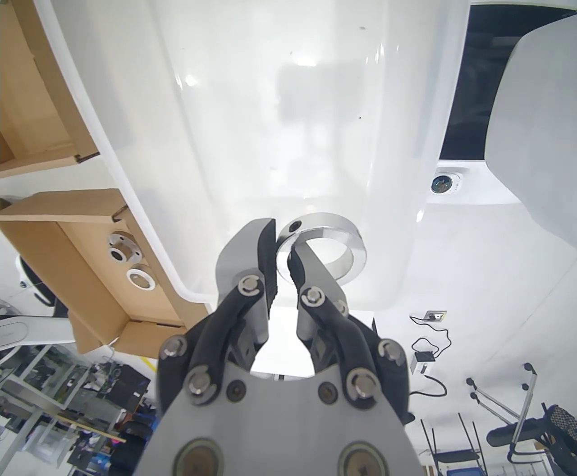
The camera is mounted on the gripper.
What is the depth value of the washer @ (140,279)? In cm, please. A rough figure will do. Roughly 36 cm
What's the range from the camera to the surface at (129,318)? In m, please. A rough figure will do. Roughly 0.46 m
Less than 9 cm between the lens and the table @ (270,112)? No
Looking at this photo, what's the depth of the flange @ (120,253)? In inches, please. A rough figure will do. Roughly 12 in
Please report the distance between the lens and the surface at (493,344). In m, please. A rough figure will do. Roughly 1.39 m
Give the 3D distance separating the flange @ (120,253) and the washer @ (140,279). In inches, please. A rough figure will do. Roughly 3 in
